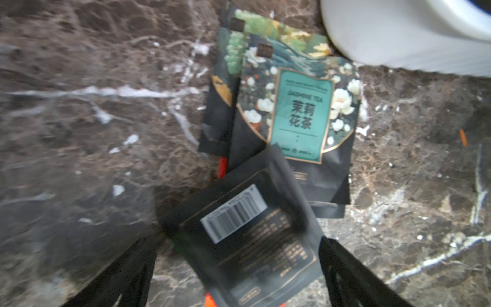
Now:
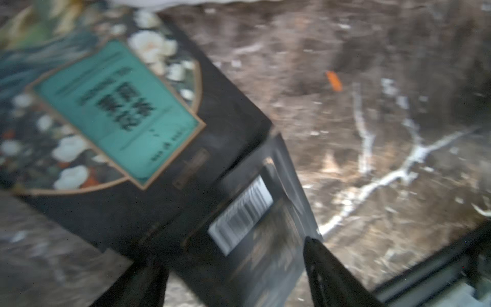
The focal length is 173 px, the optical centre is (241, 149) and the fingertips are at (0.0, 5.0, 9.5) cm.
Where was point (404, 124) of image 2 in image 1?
out of view
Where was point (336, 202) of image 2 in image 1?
[445, 241]
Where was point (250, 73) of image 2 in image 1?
[405, 118]
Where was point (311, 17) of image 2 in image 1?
[455, 87]
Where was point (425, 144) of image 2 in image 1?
out of view
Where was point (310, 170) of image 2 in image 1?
[429, 204]
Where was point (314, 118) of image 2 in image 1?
[441, 163]
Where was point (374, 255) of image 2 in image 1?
out of view
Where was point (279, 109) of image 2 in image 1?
[417, 149]
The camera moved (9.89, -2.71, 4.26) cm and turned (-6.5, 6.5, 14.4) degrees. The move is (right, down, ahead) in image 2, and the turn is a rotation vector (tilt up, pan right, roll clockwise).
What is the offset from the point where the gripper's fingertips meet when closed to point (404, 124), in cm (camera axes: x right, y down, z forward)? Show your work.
Match in image 1: out of view, so can't triangulate
Estimated depth ≈ 15.2 cm
Right of the camera ≈ 14.4 cm
Down from the camera ≈ -2.0 cm
Offset = (right, down, depth) - fingertips = (14.4, -2.0, 15.2) - (0.0, 5.0, 9.5) = (14.4, -7.0, 5.7) cm
If I closed now, would that point be between the fingertips? no
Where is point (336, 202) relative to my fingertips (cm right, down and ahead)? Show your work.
Match in image 1: (445, 241)
Lens distortion: small
Without the rotation = (445, 241) rotated by (6.5, -6.5, -14.4) degrees = (409, 166)
Parallax in x = 409 - 336 = 73 px
Pixels from centre = 409 - 241 = 168 px
Depth = (focal length × move right - pixels from centre × move ahead) / parallax = (173 × 9.89 - 168 × 4.26) / 73 = (1710.97 - 715.68) / 73 = 995.29 / 73 = 13.6 cm
Right of the camera ≈ 7.6 cm
Down from the camera ≈ 4.0 cm
Offset = (right, down, depth) - fingertips = (7.6, 4.0, 13.6) - (0.0, 5.0, 9.5) = (7.6, -1.0, 4.1) cm
If I closed now, would that point be between the fingertips? no
